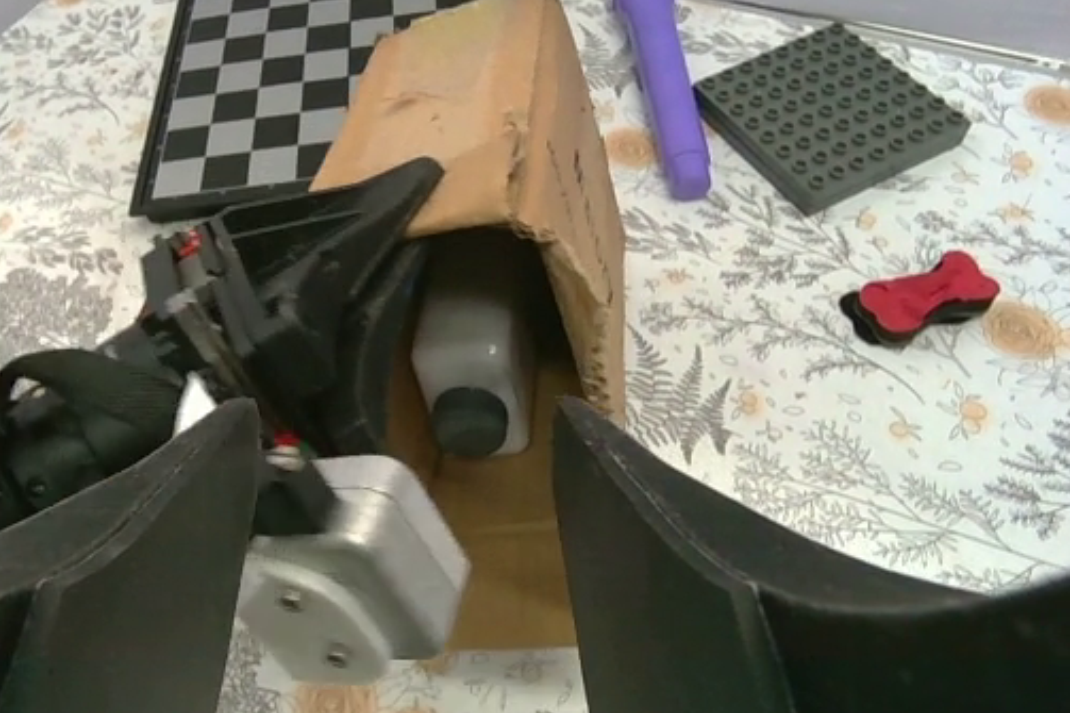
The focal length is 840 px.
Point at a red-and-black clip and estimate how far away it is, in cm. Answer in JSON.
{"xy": [890, 311], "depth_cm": 47.1}
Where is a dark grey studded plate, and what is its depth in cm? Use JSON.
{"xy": [824, 115], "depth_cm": 56.0}
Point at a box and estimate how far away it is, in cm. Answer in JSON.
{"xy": [479, 90], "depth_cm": 32.8}
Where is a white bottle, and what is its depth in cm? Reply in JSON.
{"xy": [475, 335], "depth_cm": 31.9}
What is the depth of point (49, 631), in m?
0.066
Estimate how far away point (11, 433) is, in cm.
22.6
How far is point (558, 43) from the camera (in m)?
0.355
